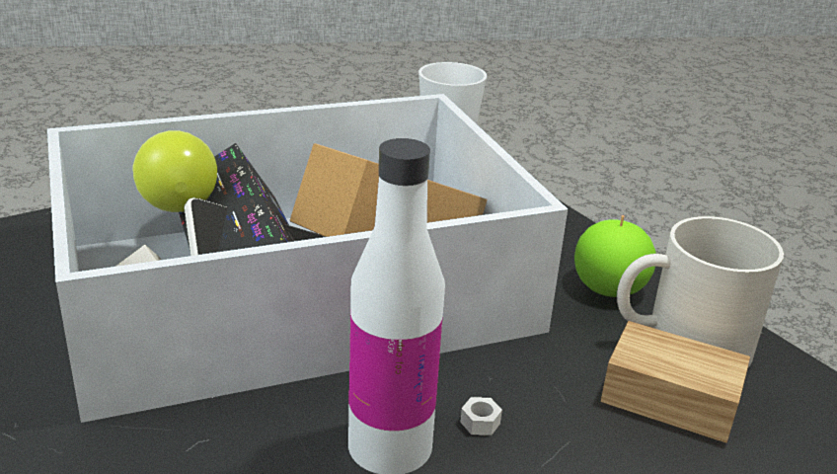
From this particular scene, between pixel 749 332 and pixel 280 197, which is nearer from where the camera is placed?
pixel 749 332

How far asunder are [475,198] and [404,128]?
0.467ft

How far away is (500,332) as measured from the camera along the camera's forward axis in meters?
0.745

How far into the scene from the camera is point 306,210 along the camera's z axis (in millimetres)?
736

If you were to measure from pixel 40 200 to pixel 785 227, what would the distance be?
219.0 cm

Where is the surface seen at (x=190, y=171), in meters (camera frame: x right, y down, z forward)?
(-0.188, -0.054, 0.734)

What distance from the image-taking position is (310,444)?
2.070 ft

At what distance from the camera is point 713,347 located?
2.279 ft

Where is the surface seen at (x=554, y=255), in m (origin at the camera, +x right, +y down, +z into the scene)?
(0.111, 0.015, 0.724)

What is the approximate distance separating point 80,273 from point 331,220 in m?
0.202

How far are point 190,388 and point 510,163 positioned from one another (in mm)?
327

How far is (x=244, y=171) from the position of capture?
0.783m

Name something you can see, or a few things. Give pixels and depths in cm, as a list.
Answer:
- nut (478, 422): 64.3 cm
- mug (710, 288): 68.6 cm

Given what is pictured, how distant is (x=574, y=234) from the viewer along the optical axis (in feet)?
3.011

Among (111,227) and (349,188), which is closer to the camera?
(349,188)

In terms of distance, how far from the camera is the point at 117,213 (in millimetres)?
840

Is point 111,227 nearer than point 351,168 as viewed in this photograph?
No

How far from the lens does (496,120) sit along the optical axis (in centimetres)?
327.2
